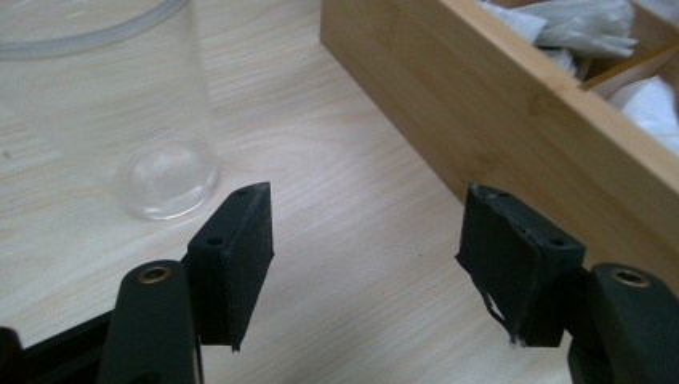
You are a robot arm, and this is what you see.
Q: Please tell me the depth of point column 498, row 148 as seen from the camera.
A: 140 mm
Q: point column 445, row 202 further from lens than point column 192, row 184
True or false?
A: true
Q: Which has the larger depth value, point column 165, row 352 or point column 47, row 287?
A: point column 47, row 287
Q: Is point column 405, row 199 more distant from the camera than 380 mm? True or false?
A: false
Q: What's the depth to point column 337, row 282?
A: 147 mm
